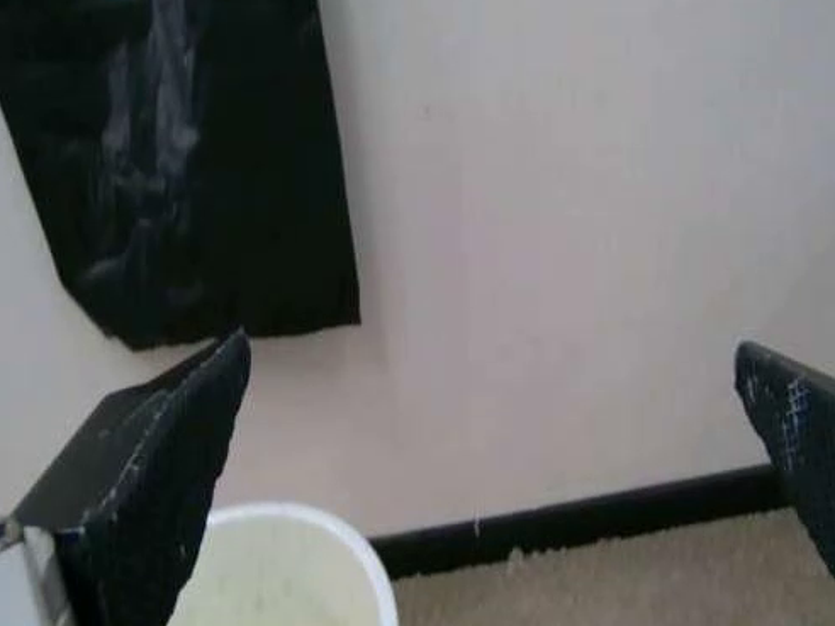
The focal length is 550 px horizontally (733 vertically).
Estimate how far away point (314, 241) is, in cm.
54.2
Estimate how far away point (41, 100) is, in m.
0.52
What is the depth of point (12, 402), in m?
0.66
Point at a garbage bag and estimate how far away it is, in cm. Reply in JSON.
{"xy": [153, 55], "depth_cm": 49.8}
